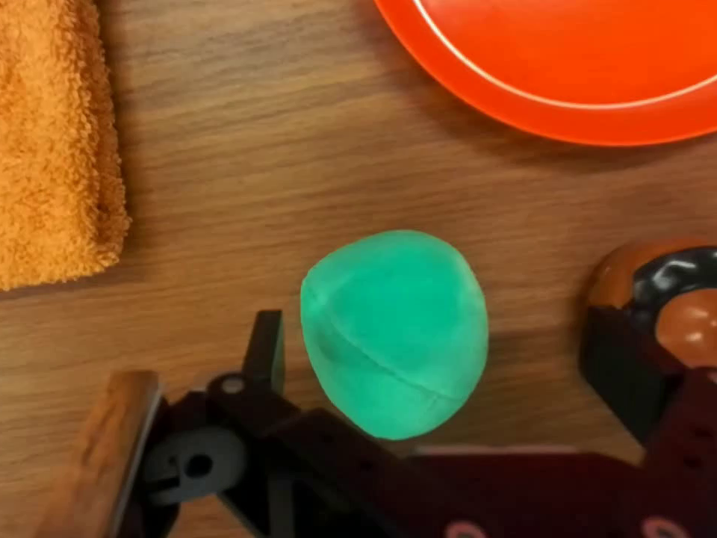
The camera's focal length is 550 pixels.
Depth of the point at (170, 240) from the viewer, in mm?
Roughly 224 millimetres.
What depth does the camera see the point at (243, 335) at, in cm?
Roughly 23.0 centimetres.
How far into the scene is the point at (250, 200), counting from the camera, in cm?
Roughly 21.9 centimetres.
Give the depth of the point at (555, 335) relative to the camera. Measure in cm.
Roughly 22.4 centimetres.
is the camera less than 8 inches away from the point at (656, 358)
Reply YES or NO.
YES.
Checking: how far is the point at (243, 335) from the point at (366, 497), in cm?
Roughly 16.1 centimetres.
